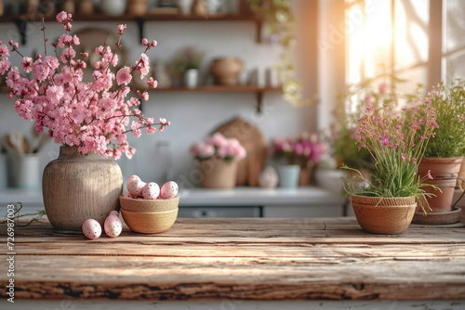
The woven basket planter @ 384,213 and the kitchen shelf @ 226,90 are 6 ft apart.
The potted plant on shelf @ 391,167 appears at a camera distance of 5 ft.
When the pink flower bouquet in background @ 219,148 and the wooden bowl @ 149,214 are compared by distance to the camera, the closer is the wooden bowl.
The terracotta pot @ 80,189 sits 5 ft from the camera.
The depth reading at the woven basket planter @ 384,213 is 5 ft.
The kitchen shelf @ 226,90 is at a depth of 10 ft.
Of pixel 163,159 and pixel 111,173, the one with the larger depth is pixel 163,159.
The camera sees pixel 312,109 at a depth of 11 ft.
